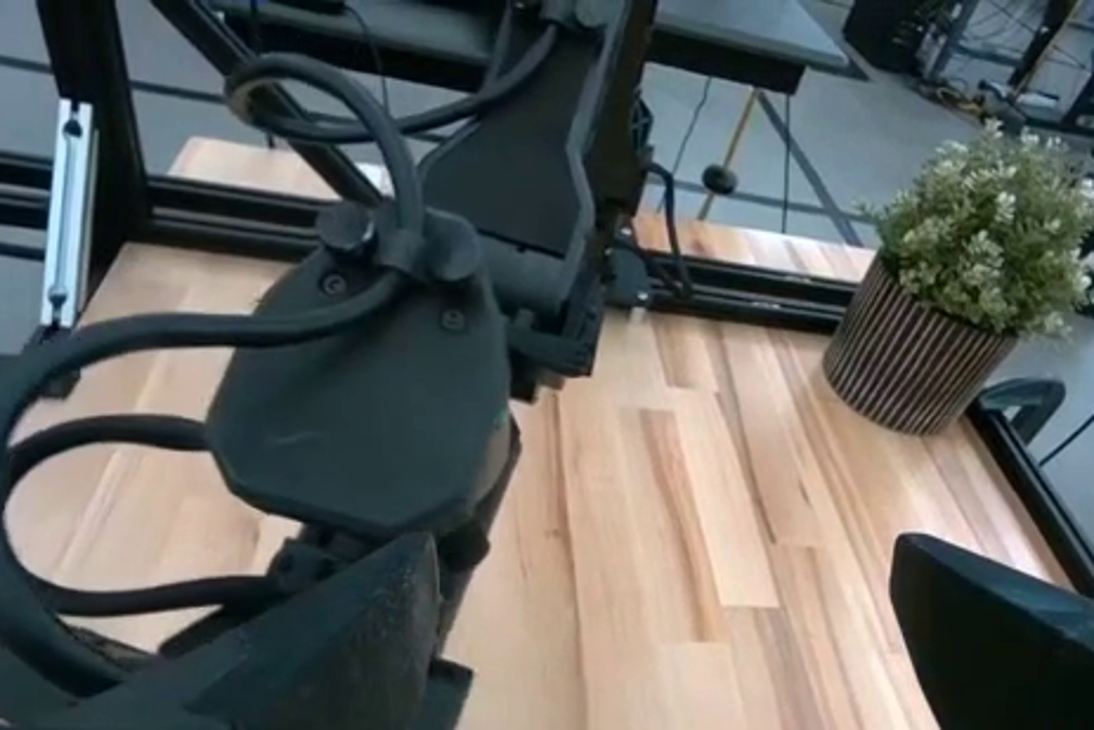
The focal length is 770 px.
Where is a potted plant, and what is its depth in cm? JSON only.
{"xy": [979, 275], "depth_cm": 53.9}
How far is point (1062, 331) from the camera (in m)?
0.585
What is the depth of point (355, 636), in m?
0.078
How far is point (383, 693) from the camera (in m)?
0.085
